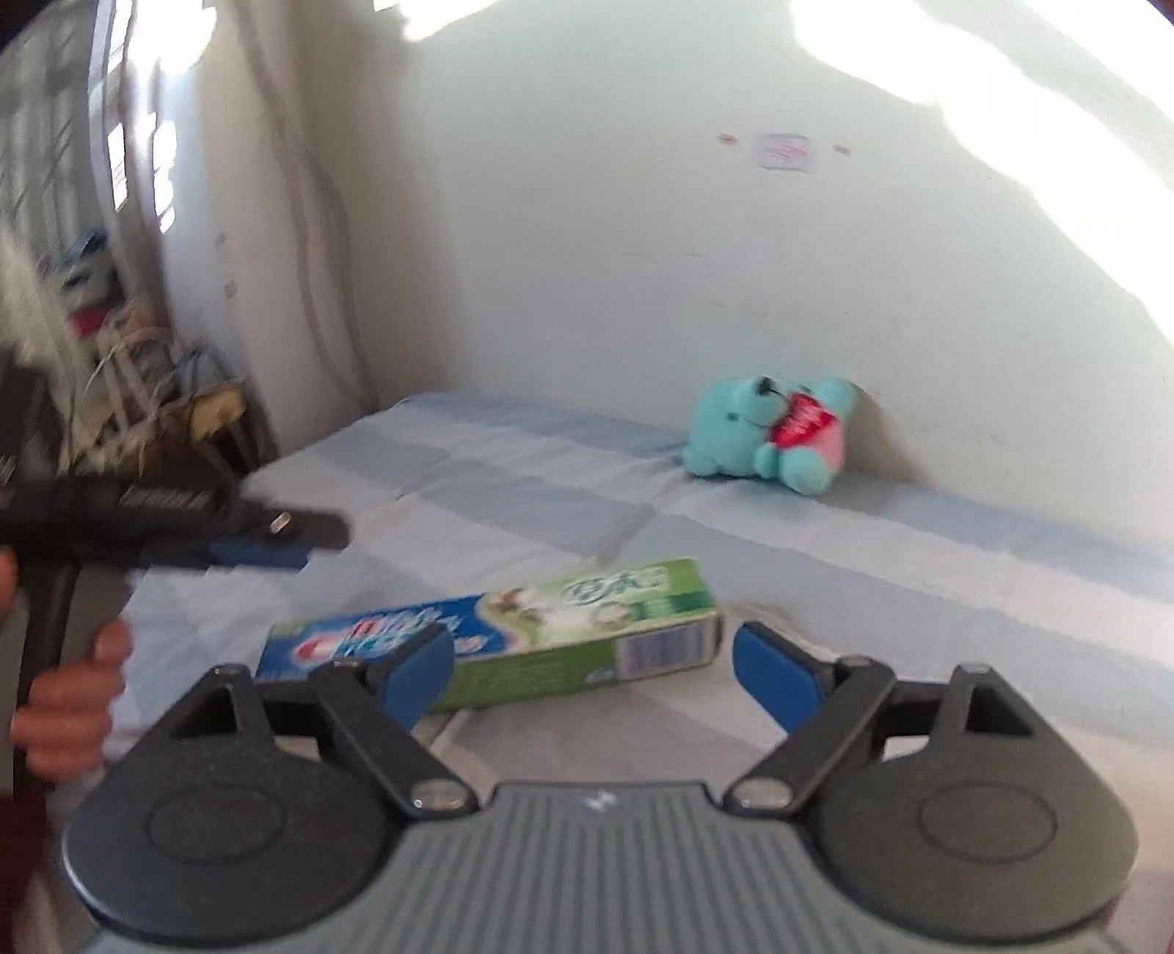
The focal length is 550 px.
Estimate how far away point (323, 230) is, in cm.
56.2
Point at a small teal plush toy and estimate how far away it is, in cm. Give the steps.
Pixel: (764, 428)
Endpoints: (760, 477), (777, 383)
Size in pixels = √((777 − 760)² + (477 − 383)²) = 96 px
Actual size ≈ 5.9 cm
Depth = focal length × actual size ÷ size in pixels = 550 × 5.9 ÷ 96 = 33.8 cm
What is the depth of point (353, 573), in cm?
30.3
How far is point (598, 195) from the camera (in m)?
0.363
